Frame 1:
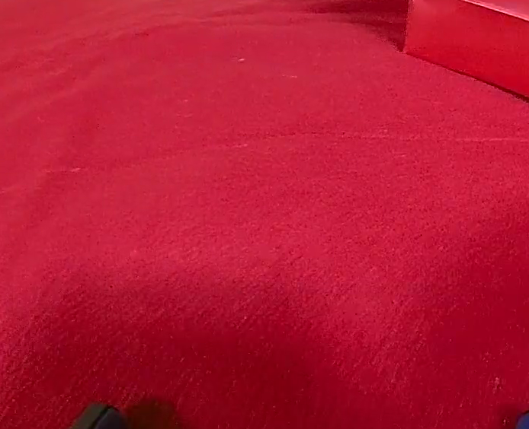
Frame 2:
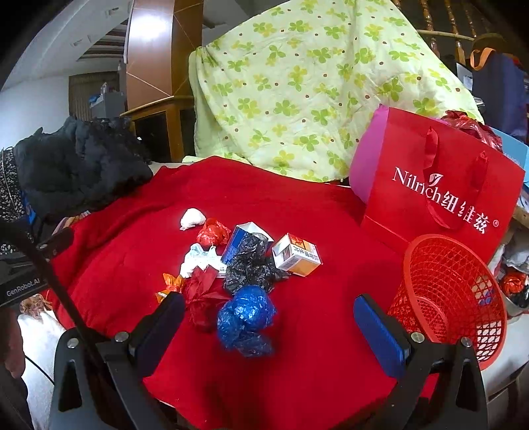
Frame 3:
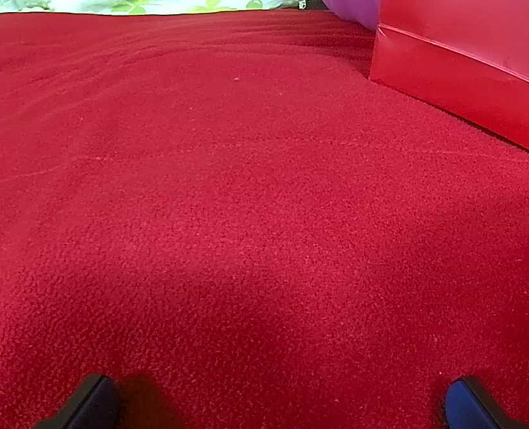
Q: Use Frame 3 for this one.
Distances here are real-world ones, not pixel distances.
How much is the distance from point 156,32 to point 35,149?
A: 27.1 centimetres
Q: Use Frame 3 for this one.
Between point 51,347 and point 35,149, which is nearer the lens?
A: Point 51,347
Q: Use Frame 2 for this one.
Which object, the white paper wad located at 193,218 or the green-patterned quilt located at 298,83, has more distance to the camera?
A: The green-patterned quilt
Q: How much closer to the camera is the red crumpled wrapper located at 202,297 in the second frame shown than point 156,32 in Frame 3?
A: 11.3 centimetres
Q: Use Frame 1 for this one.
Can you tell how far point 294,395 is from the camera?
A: 10.7 centimetres
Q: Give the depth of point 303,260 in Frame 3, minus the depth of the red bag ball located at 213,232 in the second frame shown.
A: -31.4 centimetres
